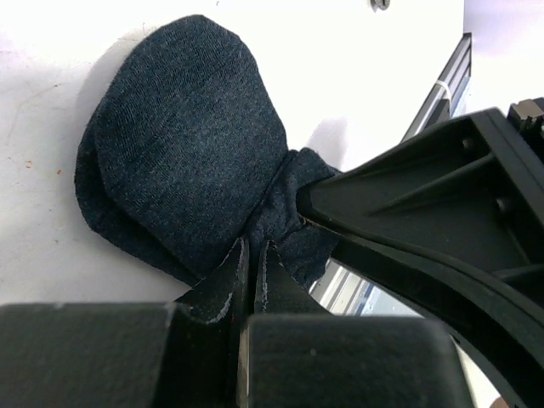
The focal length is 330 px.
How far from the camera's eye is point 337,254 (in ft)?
0.541

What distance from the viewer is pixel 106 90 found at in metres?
0.099

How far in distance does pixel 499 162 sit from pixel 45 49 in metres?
0.141

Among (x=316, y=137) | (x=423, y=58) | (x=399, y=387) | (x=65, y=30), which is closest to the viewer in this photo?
(x=399, y=387)

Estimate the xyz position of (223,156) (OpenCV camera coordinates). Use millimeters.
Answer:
(-18, -19, 129)

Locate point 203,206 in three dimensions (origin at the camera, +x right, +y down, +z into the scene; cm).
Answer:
(-2.5, 0.0, 12.5)

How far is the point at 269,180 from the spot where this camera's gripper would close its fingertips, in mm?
30

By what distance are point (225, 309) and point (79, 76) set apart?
3.01 inches

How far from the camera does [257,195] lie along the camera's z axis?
0.147 metres

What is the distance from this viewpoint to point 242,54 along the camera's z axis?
0.417ft

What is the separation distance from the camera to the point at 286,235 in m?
0.148

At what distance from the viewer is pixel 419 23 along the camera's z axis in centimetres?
32.2

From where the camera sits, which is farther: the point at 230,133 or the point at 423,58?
the point at 423,58

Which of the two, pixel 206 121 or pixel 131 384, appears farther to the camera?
pixel 206 121

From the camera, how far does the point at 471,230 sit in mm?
116

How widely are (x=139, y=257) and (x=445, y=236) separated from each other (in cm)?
10.7

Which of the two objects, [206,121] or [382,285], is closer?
[206,121]

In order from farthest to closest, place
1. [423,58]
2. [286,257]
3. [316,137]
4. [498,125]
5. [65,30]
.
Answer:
[423,58] > [316,137] > [286,257] > [498,125] > [65,30]

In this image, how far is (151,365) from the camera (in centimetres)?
3.2

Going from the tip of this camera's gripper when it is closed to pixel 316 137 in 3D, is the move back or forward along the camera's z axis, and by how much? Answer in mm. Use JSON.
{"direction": "forward", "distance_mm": 50}

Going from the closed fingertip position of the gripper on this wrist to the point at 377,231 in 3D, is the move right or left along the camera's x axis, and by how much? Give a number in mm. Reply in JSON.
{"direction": "right", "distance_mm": 48}

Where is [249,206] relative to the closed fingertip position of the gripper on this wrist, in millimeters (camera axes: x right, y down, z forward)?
(-3, -17, -6)

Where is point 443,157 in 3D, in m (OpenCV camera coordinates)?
(0.071, -0.020, 0.136)

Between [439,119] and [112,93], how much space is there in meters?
0.395

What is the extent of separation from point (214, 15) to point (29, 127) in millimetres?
79

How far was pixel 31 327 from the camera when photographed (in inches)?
1.30

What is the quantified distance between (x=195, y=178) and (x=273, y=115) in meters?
0.050
